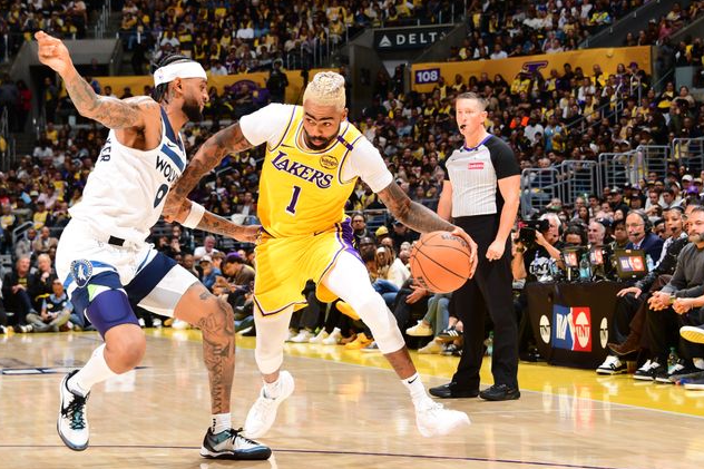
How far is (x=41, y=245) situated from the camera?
2002cm

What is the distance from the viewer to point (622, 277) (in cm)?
980

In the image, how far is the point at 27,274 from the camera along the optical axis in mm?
17949

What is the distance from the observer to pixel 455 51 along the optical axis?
2777cm

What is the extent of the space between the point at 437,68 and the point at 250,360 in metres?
17.0

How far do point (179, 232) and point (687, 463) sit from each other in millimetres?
16917

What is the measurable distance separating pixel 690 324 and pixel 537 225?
2.80m

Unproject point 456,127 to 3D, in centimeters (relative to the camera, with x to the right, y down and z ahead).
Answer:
(227, -234, 2394)

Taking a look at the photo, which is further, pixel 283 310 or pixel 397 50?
pixel 397 50

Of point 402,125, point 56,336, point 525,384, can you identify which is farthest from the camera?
point 402,125

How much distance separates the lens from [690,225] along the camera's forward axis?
8.80 m

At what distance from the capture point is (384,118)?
26282 millimetres

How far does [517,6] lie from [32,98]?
13.7 metres

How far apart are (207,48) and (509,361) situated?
973 inches

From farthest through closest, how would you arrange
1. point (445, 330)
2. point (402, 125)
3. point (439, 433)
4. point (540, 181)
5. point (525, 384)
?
point (402, 125)
point (540, 181)
point (445, 330)
point (525, 384)
point (439, 433)

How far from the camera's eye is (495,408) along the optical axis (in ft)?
24.2

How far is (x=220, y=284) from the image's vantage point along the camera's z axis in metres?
17.1

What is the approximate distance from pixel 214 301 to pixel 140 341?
1.82 feet

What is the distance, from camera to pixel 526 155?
22074 millimetres

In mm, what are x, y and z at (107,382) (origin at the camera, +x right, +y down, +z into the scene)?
(-2071, 1254, 9291)

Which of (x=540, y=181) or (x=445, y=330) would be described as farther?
(x=540, y=181)

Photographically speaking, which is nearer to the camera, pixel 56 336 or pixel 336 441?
pixel 336 441

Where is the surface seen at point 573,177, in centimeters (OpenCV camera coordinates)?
(397, -102, 1973)
